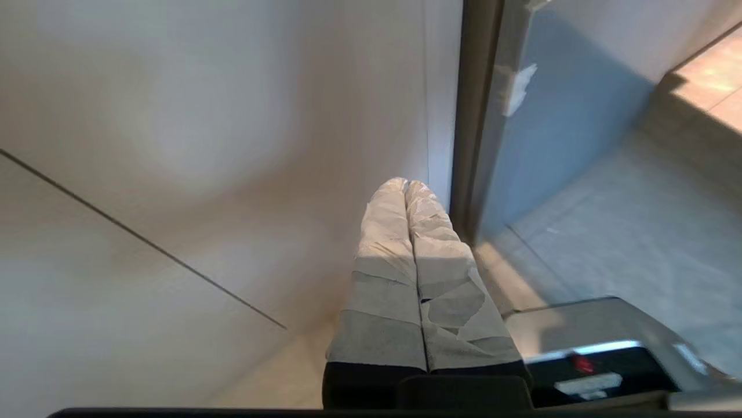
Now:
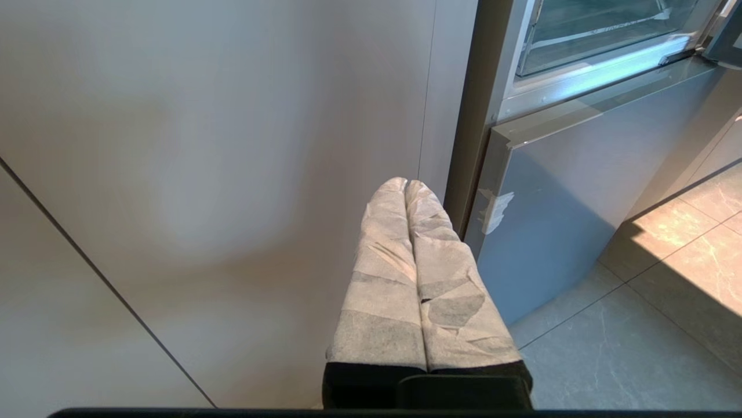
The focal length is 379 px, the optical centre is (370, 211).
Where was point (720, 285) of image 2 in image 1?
out of view
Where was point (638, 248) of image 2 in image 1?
[679, 102]
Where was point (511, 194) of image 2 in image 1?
[533, 66]
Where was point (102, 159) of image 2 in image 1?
[67, 105]
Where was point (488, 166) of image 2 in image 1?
[505, 36]
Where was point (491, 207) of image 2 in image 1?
[511, 85]
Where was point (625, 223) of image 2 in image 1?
[667, 75]
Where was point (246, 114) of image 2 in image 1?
[210, 21]
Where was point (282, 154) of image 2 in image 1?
[265, 63]
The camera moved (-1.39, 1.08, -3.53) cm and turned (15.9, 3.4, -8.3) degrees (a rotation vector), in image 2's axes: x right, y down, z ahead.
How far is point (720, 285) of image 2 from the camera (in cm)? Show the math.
In image 1: out of view, so can't triangulate
Depth by eye: about 133.0 cm
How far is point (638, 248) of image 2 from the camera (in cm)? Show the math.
In image 1: (679, 102)
Lens distortion: small
Corrected for the turn = (679, 102) rotated by (-15.9, -3.4, 8.3) degrees = (641, 253)
Disparity in y = 253 - 248 = 5 px, too small to triangulate
Depth by eye: about 144.3 cm
